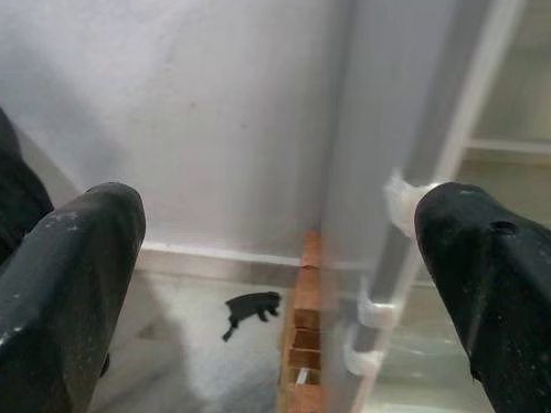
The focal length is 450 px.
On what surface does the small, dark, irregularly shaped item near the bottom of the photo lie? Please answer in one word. Floor
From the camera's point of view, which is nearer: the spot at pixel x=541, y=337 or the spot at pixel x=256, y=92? the spot at pixel x=541, y=337
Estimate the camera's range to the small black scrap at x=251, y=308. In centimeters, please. about 98.8 cm
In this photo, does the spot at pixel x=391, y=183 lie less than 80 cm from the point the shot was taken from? yes
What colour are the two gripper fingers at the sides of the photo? The two gripper fingers are black.
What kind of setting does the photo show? The photo shows an indoor corner with a pale floor and a light-coloured wall.
